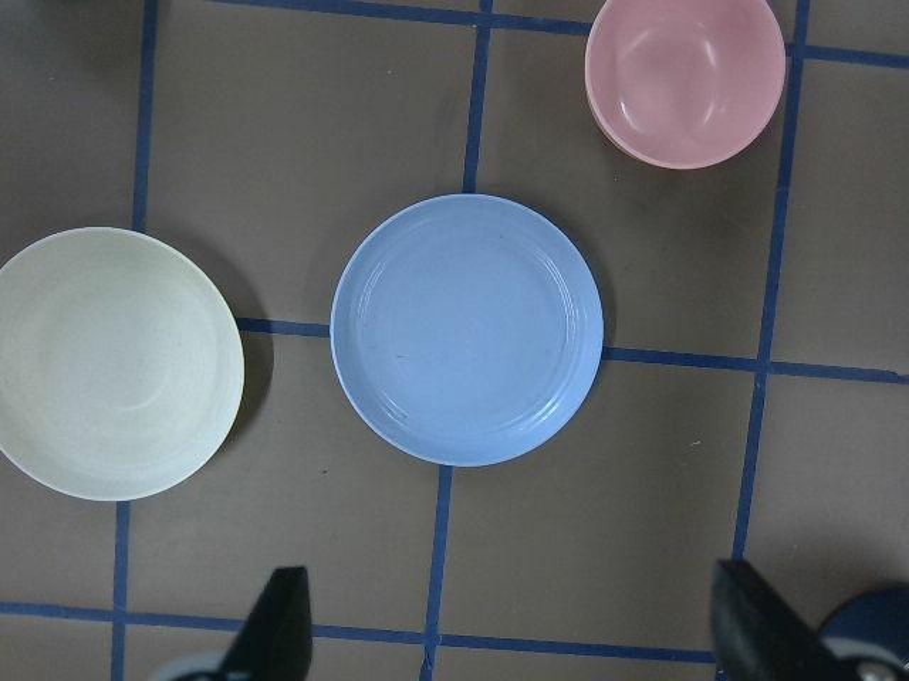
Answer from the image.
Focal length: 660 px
From the wrist cam's viewpoint, getting the tool on the blue plate seen at (469, 315) means going up.
The arm's lateral step to align the jaws with the pink plate seen at (686, 74) is 0.16 metres to the right.
From the viewpoint of this photo, the pink plate seen at (686, 74) is 0.49 metres away.
The forward distance from the fingertips along the gripper's axis to the blue plate seen at (469, 315) is 0.35 metres.
